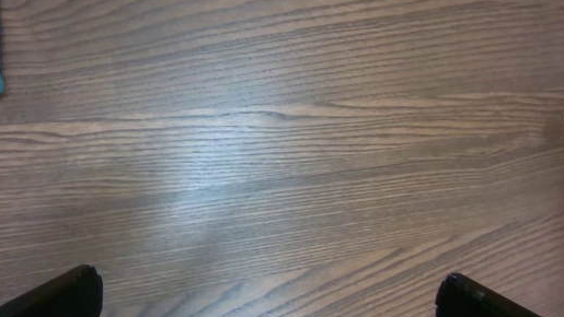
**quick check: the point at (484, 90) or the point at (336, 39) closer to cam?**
Checking the point at (484, 90) against the point at (336, 39), the one with less depth is the point at (336, 39).

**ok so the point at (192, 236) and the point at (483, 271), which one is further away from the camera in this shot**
Seen from the camera, of the point at (192, 236) and the point at (483, 271) the further one is the point at (483, 271).

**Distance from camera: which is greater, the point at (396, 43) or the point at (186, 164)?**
Out of the point at (396, 43) and the point at (186, 164), the one further from the camera is the point at (396, 43).

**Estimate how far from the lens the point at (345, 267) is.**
The estimated depth of the point at (345, 267) from the camera is 36.2 cm.

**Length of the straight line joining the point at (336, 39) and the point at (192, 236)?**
Taking depth into account, the point at (336, 39) and the point at (192, 236) are 25.1 cm apart.

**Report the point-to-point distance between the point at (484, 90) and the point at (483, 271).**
The 3D distance between the point at (484, 90) and the point at (483, 271) comes to 22.0 cm.

